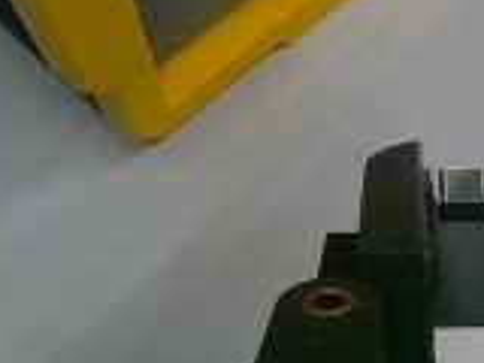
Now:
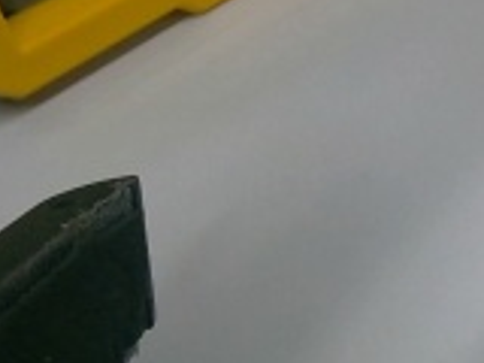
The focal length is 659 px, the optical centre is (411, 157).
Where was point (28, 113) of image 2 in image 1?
[161, 143]
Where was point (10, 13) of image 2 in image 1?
[160, 66]
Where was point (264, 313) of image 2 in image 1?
hidden
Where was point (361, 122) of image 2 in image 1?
[429, 155]
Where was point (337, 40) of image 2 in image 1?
[404, 73]
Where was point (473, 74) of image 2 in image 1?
out of view
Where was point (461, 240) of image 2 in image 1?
out of view
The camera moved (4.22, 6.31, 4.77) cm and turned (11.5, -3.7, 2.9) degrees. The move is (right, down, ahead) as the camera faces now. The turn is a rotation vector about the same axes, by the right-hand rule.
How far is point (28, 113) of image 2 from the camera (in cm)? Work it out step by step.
In image 1: (161, 143)
Lens distortion: small
Without the rotation = (161, 143) rotated by (-11.5, 3.7, -2.9) degrees = (208, 287)
Shift in x = 208 - 28 = 180 px
Pixels from centre = 208 - 411 = -203 px
Depth = (focal length · move right - pixels from centre · move ahead) / shift = (659 · 4.22 - (-203) · 4.77) / 180 = (2780.98 - (-968.31)) / 180 = 3749.29 / 180 = 20.8 cm
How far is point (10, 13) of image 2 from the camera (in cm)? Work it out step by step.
In image 1: (160, 66)
Lens distortion: small
Without the rotation = (160, 66) rotated by (-11.5, 3.7, -2.9) degrees = (208, 211)
Shift in x = 208 - 10 = 198 px
Pixels from centre = 208 - 411 = -203 px
Depth = (focal length · move right - pixels from centre · move ahead) / shift = (659 · 4.22 - (-203) · 4.77) / 198 = (2780.98 - (-968.31)) / 198 = 3749.29 / 198 = 18.9 cm
